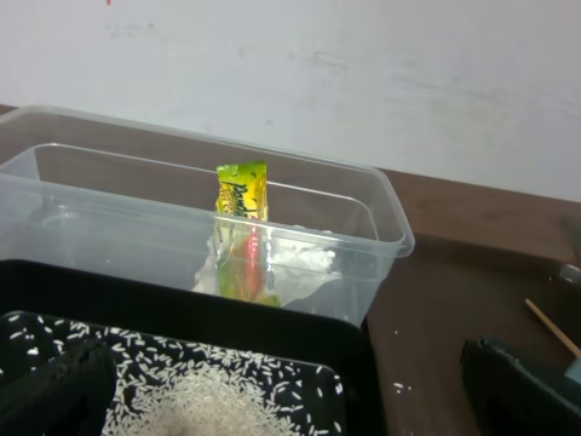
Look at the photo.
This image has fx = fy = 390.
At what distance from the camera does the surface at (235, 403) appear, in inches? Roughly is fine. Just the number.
10
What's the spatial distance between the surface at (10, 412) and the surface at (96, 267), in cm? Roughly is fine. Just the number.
23
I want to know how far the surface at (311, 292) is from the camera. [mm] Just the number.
274
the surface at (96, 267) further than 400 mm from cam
no
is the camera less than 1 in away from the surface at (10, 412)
no
